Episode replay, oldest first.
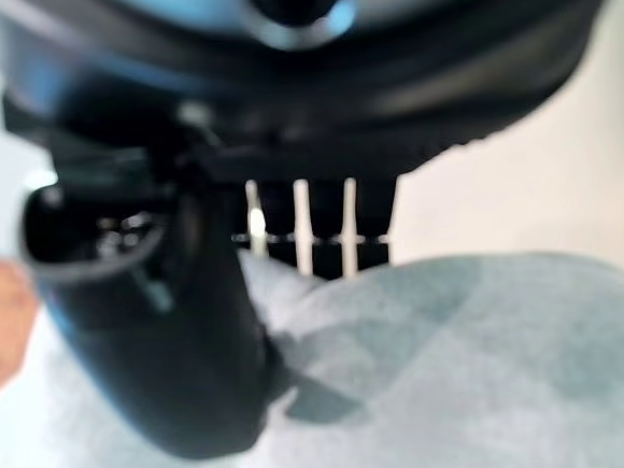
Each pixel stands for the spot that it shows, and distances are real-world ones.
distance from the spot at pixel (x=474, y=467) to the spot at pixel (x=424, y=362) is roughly 2.6 cm
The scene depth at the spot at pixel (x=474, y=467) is 7.8 cm.
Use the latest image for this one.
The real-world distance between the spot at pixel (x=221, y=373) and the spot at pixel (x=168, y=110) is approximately 5.8 cm.
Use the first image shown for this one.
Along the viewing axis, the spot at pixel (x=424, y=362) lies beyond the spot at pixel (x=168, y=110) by 3.6 cm.
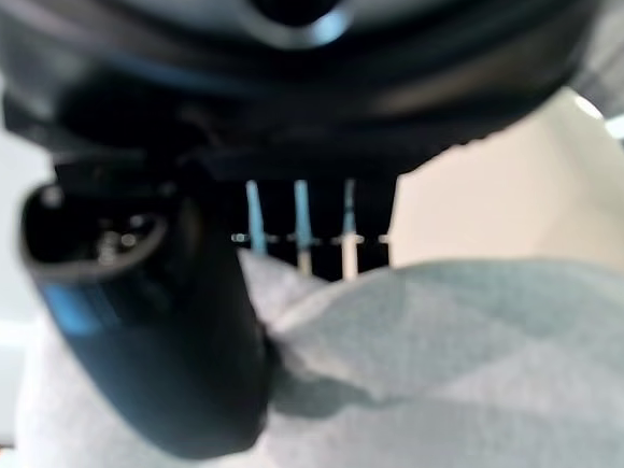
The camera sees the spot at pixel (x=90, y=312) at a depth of 6.1 cm.
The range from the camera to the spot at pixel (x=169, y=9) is 4.8 cm.
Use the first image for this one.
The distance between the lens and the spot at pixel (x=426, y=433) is 8.2 cm.
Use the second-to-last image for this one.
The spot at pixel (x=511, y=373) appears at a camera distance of 8.6 cm.
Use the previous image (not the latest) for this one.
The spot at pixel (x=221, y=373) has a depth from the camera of 7.6 cm.
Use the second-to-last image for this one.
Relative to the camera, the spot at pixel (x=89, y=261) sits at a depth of 6.4 cm.
